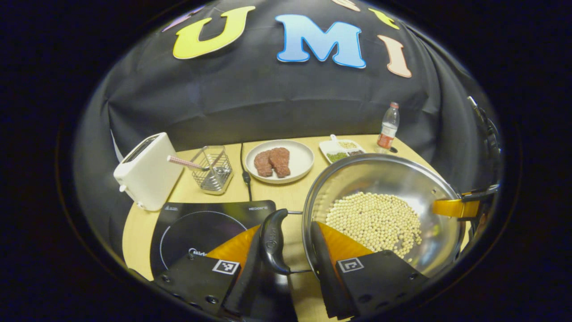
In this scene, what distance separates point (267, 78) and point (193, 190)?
47.8 cm

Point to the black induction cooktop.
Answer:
(201, 223)

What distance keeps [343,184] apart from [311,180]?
0.15 meters

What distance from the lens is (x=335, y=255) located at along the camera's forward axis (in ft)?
0.25

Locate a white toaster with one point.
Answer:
[147, 172]

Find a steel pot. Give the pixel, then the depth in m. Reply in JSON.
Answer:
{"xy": [384, 179], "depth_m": 0.218}

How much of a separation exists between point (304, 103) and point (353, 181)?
1.292ft

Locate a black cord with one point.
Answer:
(245, 176)

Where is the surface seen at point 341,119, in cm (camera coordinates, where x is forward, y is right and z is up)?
(53.6, 23.0, 20.5)

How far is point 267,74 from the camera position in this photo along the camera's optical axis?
0.41 metres

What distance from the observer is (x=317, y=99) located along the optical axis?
47.9 centimetres

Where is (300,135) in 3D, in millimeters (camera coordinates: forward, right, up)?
(566, 60, 126)

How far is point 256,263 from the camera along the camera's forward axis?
77 mm

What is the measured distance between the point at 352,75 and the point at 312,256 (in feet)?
2.07

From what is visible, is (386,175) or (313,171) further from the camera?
(313,171)

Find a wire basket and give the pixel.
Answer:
(212, 170)

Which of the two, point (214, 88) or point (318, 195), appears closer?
point (318, 195)

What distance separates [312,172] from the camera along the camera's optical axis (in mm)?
393

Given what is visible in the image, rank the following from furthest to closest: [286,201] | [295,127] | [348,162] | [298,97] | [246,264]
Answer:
1. [295,127]
2. [298,97]
3. [286,201]
4. [348,162]
5. [246,264]

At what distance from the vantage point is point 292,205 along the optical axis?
29.9 cm

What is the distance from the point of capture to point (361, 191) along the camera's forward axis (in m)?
0.23

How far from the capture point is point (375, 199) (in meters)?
0.21
